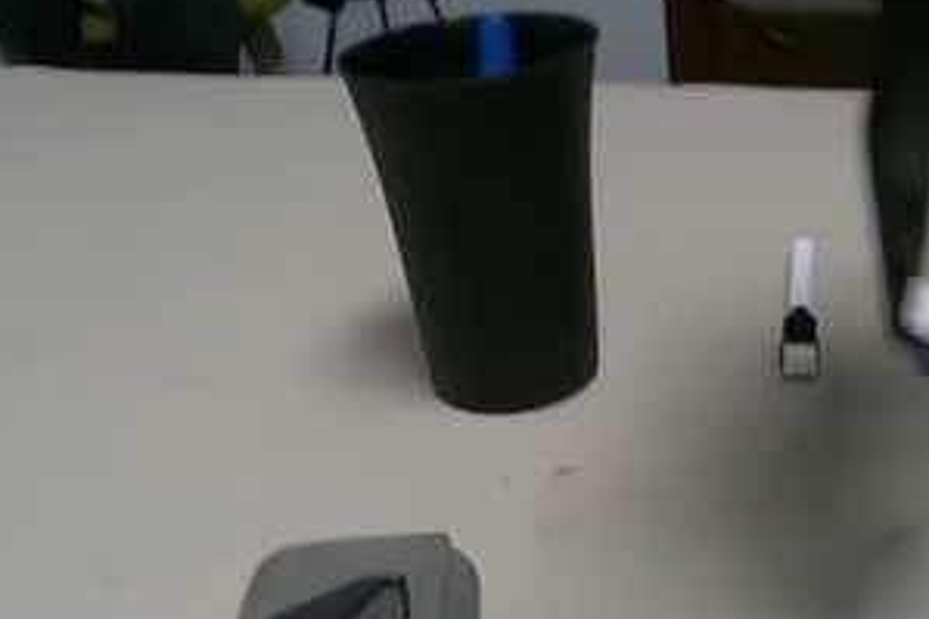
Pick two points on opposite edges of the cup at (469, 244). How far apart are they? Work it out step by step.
Real size ≈ 13.2 cm
Endpoints: (469, 17), (469, 409)
Size in pixels = 409 − 17 = 392 px
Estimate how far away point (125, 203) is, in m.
0.641
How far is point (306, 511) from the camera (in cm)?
37.7
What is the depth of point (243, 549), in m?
0.362
